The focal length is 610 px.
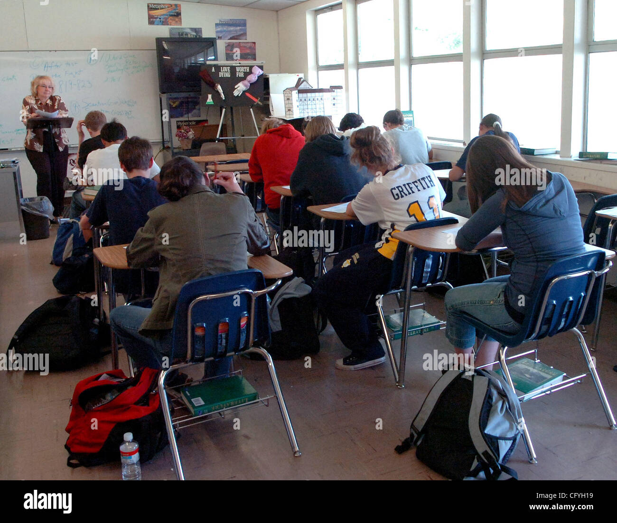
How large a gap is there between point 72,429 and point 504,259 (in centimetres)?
343

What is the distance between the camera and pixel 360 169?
3422 millimetres

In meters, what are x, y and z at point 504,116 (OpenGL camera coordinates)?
(1.74, 1.29, -5.45)

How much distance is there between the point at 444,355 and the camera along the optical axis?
323 cm

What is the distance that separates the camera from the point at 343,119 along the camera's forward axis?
511cm

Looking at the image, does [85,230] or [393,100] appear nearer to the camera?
[85,230]

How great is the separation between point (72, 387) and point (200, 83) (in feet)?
18.8

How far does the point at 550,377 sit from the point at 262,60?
23.7ft

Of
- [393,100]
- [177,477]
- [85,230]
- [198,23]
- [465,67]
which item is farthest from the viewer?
[198,23]

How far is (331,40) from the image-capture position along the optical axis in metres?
7.84

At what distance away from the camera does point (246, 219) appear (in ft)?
7.79

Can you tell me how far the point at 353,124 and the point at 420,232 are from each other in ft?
8.14

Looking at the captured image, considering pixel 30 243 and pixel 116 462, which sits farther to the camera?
pixel 30 243

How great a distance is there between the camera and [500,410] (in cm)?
216

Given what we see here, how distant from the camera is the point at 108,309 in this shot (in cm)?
403

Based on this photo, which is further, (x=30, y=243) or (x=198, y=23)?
(x=198, y=23)

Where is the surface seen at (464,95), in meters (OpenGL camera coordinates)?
(1.42, 1.51, -5.57)

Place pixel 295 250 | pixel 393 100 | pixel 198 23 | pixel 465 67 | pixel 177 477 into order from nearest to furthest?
1. pixel 177 477
2. pixel 295 250
3. pixel 465 67
4. pixel 393 100
5. pixel 198 23

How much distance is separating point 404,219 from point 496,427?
1140 mm

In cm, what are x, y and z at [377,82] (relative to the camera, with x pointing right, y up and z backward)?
(81, 209, -716)

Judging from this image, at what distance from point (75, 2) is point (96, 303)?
16.9 feet

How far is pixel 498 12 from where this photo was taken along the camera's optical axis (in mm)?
5266

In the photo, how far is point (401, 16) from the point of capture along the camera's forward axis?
20.7ft
